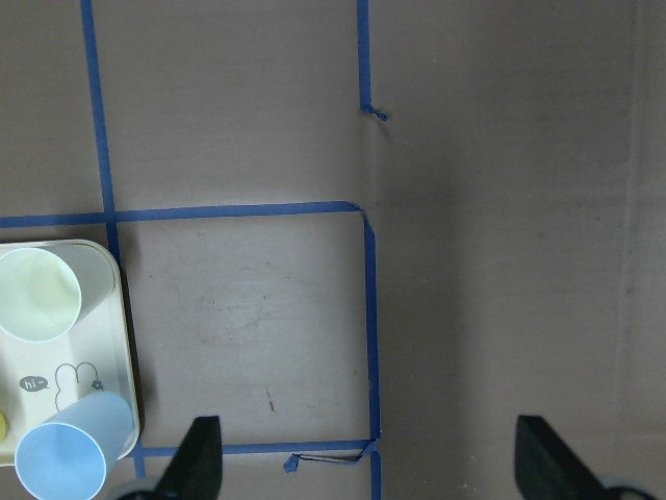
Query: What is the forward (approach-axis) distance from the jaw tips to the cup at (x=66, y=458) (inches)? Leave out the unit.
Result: 10
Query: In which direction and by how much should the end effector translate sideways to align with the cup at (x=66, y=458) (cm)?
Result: left by 26
